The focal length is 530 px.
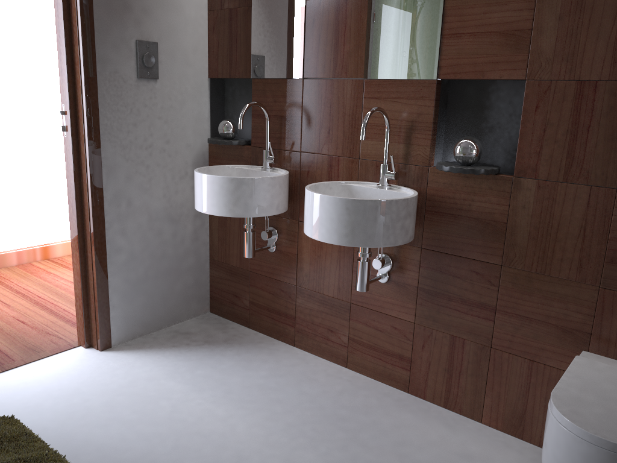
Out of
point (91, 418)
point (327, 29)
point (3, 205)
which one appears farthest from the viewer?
point (3, 205)

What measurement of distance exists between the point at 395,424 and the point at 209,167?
136 centimetres

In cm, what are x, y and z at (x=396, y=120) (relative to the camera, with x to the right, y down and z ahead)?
(34, -43, 207)

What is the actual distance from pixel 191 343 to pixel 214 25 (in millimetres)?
1567

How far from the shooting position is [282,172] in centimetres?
244

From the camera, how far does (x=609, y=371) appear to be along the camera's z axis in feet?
5.18

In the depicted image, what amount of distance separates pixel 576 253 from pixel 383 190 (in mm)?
708

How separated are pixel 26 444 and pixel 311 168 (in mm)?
1586

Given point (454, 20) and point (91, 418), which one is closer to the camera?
point (454, 20)

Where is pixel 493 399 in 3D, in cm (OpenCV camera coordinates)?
(69, 63, 201)

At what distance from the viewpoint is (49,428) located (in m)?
1.92

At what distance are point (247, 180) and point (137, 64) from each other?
2.54ft

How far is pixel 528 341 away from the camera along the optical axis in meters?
1.88

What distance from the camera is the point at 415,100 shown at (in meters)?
2.01

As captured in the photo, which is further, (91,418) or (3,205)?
(3,205)

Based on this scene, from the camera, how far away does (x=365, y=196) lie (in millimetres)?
2124

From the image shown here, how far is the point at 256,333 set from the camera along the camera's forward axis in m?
2.77

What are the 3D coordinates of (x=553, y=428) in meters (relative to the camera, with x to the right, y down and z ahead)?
(0.63, 0.51, 1.38)

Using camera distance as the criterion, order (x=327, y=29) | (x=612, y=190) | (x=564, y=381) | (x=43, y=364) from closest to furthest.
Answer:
(x=564, y=381) → (x=612, y=190) → (x=327, y=29) → (x=43, y=364)

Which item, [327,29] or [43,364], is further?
[43,364]

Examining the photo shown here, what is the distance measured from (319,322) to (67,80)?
1.52 metres

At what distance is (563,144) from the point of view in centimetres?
171

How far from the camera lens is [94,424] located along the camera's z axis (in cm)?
196
